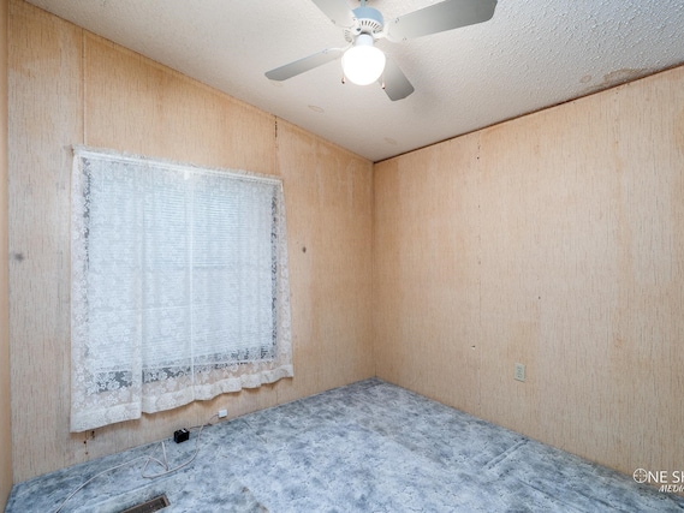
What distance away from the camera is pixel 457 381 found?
2886 millimetres

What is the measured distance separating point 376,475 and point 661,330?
1765mm

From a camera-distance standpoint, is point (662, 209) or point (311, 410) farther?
point (311, 410)

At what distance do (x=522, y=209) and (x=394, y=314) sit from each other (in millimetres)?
1563

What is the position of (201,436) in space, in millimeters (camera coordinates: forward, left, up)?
(2427, 981, -1259)

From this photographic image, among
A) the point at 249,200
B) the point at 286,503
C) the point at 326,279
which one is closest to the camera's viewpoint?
the point at 286,503

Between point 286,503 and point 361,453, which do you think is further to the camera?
point 361,453

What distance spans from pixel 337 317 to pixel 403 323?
0.65 metres

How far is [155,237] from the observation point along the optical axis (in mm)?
2349

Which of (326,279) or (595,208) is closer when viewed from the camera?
(595,208)

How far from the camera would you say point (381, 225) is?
362cm

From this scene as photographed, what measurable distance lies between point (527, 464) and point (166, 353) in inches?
95.1

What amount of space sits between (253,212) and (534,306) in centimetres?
221

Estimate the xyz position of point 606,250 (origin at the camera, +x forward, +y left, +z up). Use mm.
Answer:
(2060, -1585, 36)

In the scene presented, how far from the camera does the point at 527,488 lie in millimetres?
1874

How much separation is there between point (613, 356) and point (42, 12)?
3.93 metres

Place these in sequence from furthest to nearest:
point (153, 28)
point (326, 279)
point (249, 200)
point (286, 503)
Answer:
point (326, 279) → point (249, 200) → point (153, 28) → point (286, 503)

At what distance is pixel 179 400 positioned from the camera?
242 centimetres

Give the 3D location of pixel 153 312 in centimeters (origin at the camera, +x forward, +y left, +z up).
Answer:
(232, 126, -38)

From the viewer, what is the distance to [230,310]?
105 inches

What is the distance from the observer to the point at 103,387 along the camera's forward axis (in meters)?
2.14

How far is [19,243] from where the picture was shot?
1.96 m

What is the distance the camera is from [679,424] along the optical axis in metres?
1.81
